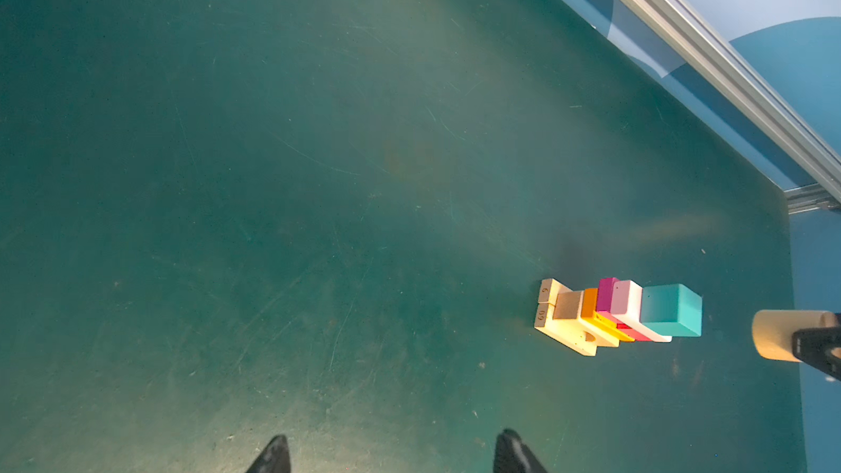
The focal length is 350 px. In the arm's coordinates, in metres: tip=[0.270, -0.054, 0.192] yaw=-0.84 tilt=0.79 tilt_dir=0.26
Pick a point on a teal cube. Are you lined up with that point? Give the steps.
Teal cube: at (672, 306)
Where the gripper would land if lowered vertically: (283, 375)
Gap right in the picture ≈ 0.264 m
Gap up in the picture ≈ 0.044 m
Picture right, in the arm's axes = (cos(yaw), sin(yaw)) = (cos(-0.84), sin(-0.84)) = (0.667, -0.745)
Picture up, in the arm's axes = (-sin(yaw), cos(yaw)) = (0.745, 0.667)
Move = gap right × picture right + gap up × picture up = 0.264 × (0.667, -0.745) + 0.044 × (0.745, 0.667) = (0.209, -0.167) m
Target = tip + move = (0.270, -0.054) + (0.209, -0.167) = (0.479, -0.221) m
Length of the move = √(0.209² + (-0.167)²) = 0.268 m
Lined up (within 0.02 m)? 0.268 ≥ 0.02, so no
